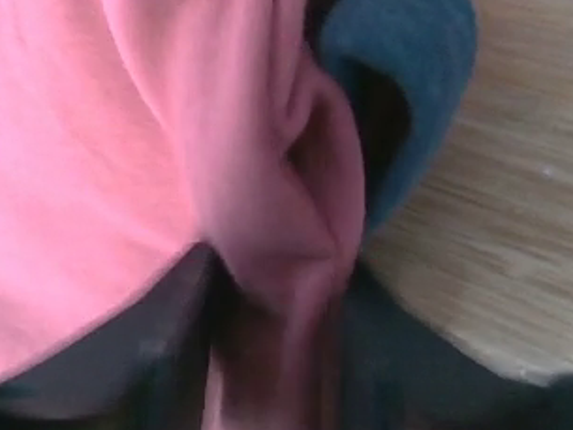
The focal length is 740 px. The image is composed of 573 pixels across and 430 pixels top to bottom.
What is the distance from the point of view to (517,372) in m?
0.14

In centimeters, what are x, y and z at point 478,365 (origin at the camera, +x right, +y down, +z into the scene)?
(2.2, 1.7, 8.4)

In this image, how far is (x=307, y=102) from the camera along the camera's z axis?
11.1 centimetres

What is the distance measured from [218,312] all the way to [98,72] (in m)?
0.06

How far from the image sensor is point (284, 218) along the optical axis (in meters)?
0.12

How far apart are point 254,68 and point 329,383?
0.06 metres

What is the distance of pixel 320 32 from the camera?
0.11 meters

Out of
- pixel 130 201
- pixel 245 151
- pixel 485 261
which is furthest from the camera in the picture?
pixel 130 201

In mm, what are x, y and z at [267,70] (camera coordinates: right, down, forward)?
(-3, -21, 107)

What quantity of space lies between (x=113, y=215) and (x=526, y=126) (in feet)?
0.30

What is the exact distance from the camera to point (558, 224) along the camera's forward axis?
0.12 meters

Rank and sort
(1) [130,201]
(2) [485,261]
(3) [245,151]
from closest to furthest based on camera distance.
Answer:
1. (3) [245,151]
2. (2) [485,261]
3. (1) [130,201]

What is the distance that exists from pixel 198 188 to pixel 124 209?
0.147 feet

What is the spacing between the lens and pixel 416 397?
0.07 m

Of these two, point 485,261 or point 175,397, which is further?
point 485,261

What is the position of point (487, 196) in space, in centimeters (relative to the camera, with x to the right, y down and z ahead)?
(3.5, -0.3, 13.0)

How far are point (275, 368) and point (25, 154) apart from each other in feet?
0.28

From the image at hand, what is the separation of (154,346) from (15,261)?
0.12m

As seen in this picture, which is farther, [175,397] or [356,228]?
[356,228]

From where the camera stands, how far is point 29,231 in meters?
0.19

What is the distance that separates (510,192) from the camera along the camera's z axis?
127 millimetres

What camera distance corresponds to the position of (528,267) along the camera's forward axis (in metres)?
0.13

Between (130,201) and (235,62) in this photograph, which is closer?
(235,62)
